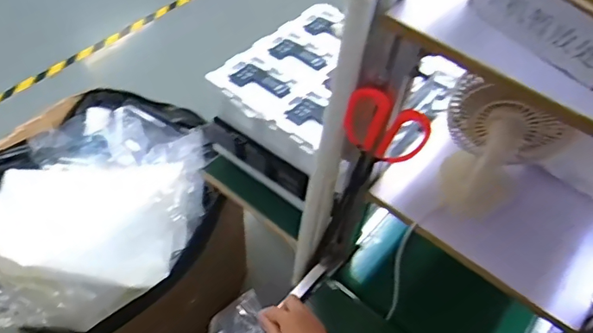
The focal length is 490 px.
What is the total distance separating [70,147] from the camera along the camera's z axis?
3.887ft

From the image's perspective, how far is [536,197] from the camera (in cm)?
74.4

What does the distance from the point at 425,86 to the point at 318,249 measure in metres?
0.352

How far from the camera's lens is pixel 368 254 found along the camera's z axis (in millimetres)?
882

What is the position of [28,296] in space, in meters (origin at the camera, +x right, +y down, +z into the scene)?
(-0.498, 0.241, 0.904)

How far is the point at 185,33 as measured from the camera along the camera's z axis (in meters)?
2.404

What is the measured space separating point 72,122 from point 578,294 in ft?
3.764

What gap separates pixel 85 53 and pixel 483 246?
1.949m

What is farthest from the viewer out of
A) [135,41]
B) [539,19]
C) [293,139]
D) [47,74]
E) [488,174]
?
[135,41]

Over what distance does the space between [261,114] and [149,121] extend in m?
0.538

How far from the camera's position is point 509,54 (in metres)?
0.497

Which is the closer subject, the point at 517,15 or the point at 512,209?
the point at 517,15

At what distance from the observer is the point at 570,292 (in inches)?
32.09

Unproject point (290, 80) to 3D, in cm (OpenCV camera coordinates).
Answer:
(-1.1, -14.6, 84.0)

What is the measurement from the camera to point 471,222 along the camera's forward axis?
842mm

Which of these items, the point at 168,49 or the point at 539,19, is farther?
the point at 168,49

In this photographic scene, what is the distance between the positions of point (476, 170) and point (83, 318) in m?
0.751

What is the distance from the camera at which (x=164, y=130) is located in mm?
1214

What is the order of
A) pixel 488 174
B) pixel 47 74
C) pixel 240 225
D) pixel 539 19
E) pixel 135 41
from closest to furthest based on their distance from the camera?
pixel 539 19, pixel 488 174, pixel 240 225, pixel 47 74, pixel 135 41

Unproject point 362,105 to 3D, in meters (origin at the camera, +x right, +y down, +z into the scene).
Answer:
(0.077, -0.070, 0.574)

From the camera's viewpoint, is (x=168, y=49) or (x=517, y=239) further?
(x=168, y=49)

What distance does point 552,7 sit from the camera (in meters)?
0.432

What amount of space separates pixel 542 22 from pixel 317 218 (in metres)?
0.427
